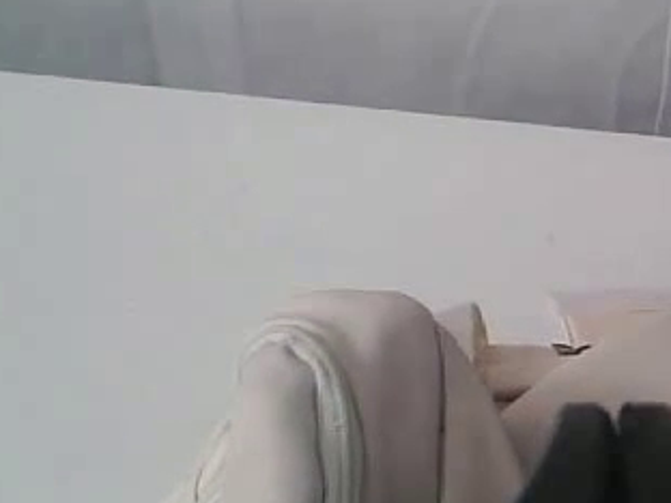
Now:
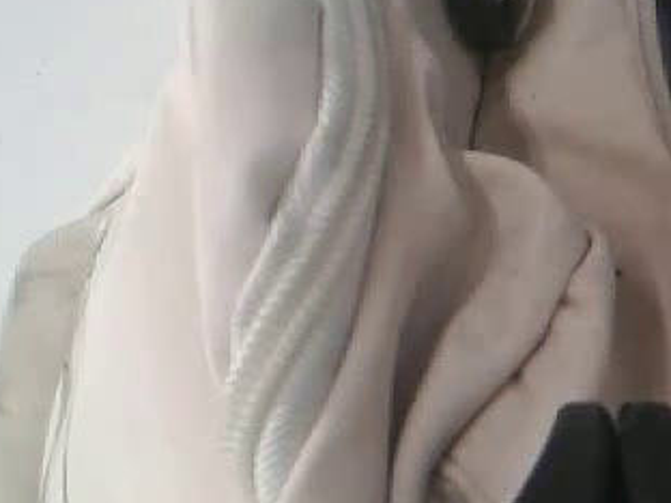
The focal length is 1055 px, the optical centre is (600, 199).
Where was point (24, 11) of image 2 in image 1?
[31, 346]
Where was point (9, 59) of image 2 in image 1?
[10, 405]
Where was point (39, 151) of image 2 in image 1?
out of view
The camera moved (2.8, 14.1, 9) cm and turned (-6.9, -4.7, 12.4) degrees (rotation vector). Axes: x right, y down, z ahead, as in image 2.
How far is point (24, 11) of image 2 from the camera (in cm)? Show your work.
Match in image 1: (31, 346)
Lens distortion: too large to triangulate
Depth ≈ 45.7 cm
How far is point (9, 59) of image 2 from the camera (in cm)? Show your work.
Match in image 1: (10, 405)
Lens distortion: too large to triangulate
Depth ≈ 42.6 cm
